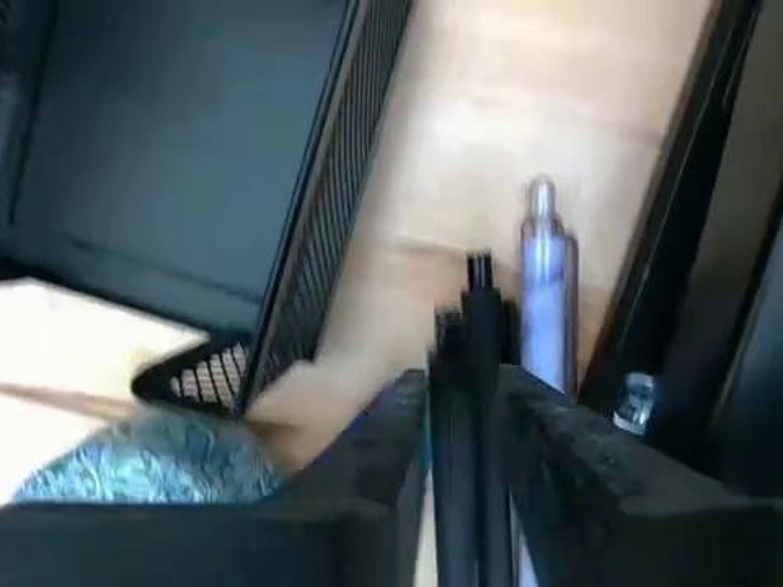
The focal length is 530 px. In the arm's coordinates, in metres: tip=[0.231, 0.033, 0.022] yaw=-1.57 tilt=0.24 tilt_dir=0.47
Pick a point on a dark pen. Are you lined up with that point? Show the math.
Dark pen: at (475, 353)
Going straight down, the gripper lands at: (463, 356)
Gap right in the image ~ 0.003 m
Gap up in the image ~ 0.001 m
Image right, in the arm's axes = (cos(yaw), sin(yaw)) = (cos(-1.57), sin(-1.57)) = (0.001, -1.000)
Image up, in the arm's axes = (-sin(yaw), cos(yaw)) = (1.000, 0.001)
Move = gap right * image right + gap up * image up = 0.003 * (0.001, -1.000) + 0.001 * (1.000, 0.001) = (0.001, -0.003) m
Target = tip + move = (0.231, 0.033) + (0.001, -0.003) = (0.232, 0.030) m
Distance to move = sqrt(0.001**2 + (-0.003)**2) = 0.003 m
Lined up (within 0.02 m)? 0.003 < 0.02, so yes
